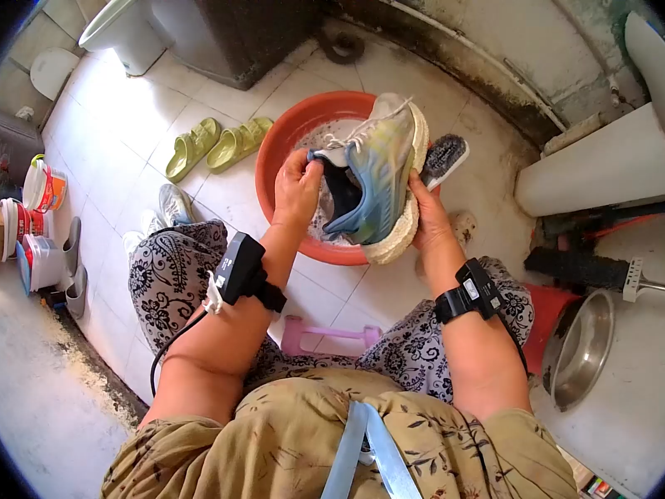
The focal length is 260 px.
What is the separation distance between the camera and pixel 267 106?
2.485 feet

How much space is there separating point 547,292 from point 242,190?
4.033 ft

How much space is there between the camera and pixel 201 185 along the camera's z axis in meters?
0.759

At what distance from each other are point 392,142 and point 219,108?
712mm

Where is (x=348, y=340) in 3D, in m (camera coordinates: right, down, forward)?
(0.042, 0.247, 0.668)

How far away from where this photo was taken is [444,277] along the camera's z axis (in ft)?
1.031

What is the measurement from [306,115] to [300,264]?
407 mm

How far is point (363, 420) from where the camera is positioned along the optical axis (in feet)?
0.639

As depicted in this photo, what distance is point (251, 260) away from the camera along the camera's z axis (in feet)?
0.832

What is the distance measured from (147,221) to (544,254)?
1496 mm

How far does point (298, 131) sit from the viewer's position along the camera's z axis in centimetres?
63.9

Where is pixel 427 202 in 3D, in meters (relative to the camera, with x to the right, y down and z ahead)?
(0.134, -0.067, 0.339)

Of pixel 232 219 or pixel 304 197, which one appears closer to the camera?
pixel 304 197

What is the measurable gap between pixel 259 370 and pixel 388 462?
228mm

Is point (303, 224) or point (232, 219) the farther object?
point (232, 219)

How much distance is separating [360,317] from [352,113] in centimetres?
61.0

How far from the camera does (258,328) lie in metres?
0.286

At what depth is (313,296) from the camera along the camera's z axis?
0.746 m

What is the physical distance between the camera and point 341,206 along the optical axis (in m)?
0.380

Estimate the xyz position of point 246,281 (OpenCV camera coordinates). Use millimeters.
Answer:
(-88, 33, 252)
